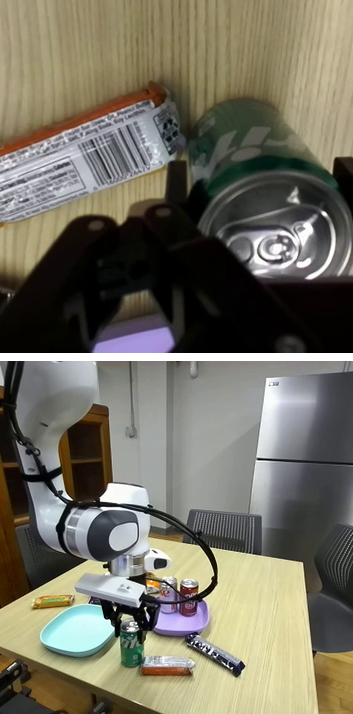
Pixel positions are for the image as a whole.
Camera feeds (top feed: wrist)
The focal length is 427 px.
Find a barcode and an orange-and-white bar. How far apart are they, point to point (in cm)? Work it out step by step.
Barcode: pixel (117, 153), depth ≈ 21.0 cm
Orange-and-white bar: pixel (29, 184), depth ≈ 21.5 cm
Difference across the image ≈ 4.8 cm
Depth difference = 21.5 − 21.0 = 0.5 cm
Straight-line distance = √(difference across the image² + depth difference²) = √(4.8² + 0.5²) = 4.8 cm
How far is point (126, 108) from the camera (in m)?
0.21
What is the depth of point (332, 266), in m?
0.14
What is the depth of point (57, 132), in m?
0.21
